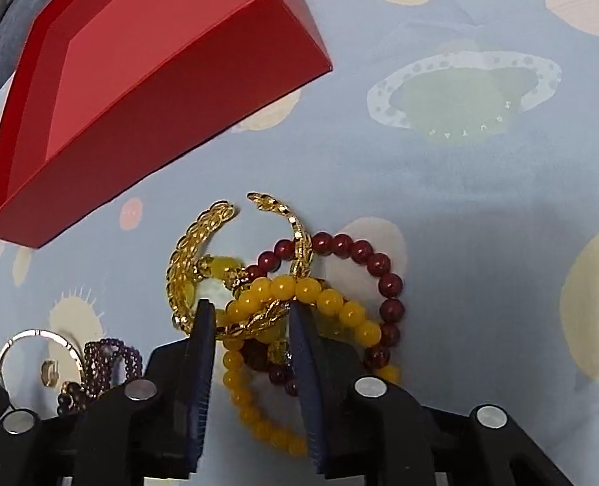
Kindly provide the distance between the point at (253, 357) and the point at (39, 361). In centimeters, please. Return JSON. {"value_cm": 17.2}
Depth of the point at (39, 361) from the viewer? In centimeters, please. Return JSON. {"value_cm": 21.3}
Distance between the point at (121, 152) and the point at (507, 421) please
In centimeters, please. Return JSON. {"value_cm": 18.1}
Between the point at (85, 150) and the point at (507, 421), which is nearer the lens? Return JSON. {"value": "point at (507, 421)"}
